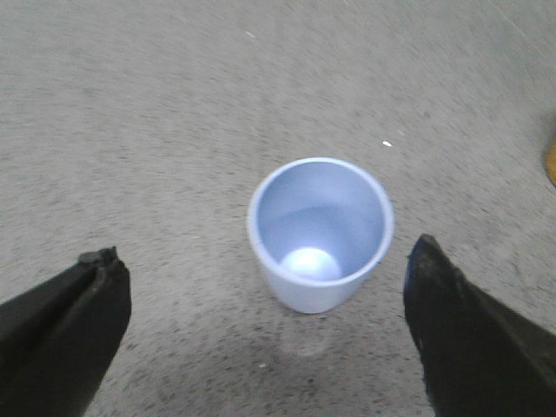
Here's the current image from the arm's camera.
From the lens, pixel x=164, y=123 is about 41 cm away.
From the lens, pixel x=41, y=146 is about 39 cm away.
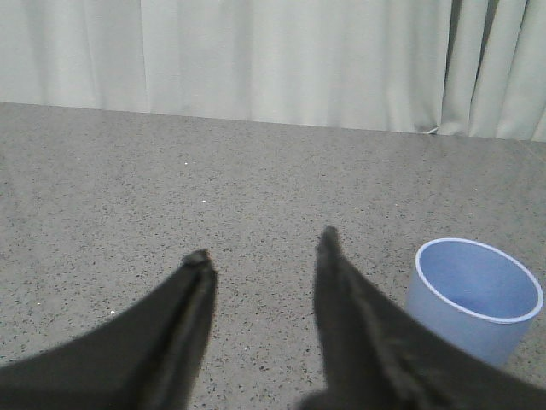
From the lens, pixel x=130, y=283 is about 39 cm away.
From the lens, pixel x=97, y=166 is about 58 cm away.
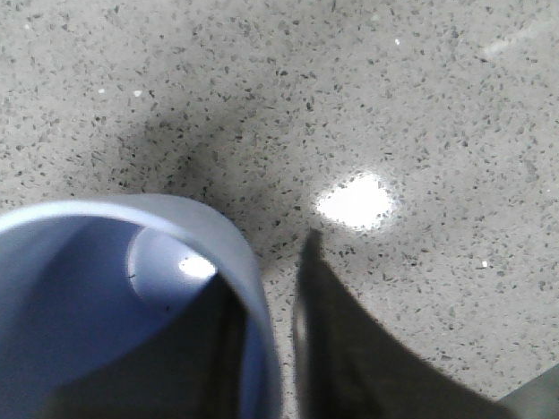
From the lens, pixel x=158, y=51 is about 18 cm away.
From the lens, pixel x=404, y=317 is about 20 cm away.
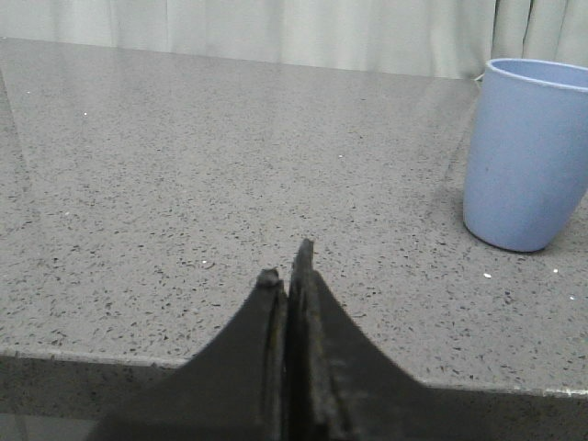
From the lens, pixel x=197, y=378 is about 7 cm away.
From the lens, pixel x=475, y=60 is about 75 cm away.
